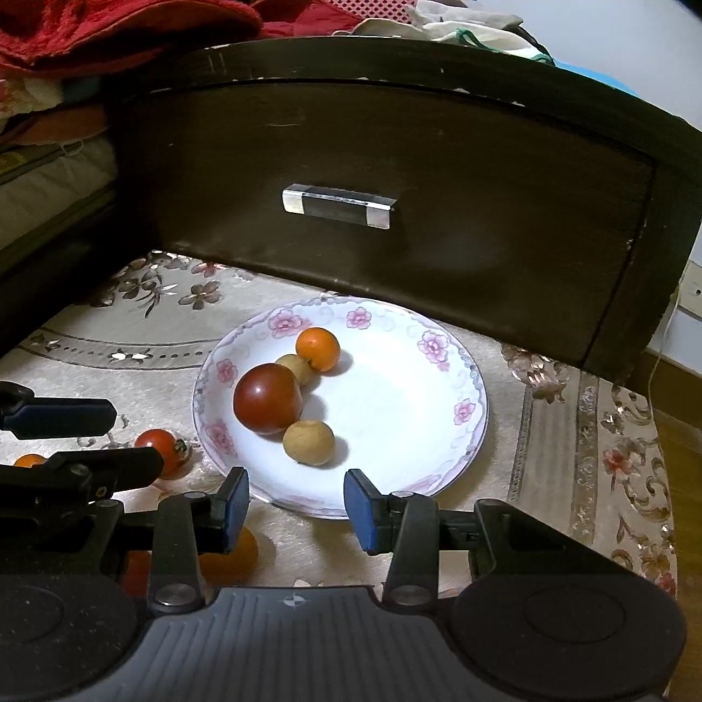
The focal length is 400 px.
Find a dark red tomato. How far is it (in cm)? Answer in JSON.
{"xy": [268, 400], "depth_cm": 22.3}
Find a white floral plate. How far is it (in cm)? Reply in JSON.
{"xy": [403, 400], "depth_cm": 25.7}
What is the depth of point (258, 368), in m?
0.233
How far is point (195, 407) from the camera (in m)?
0.228
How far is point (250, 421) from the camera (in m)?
0.228
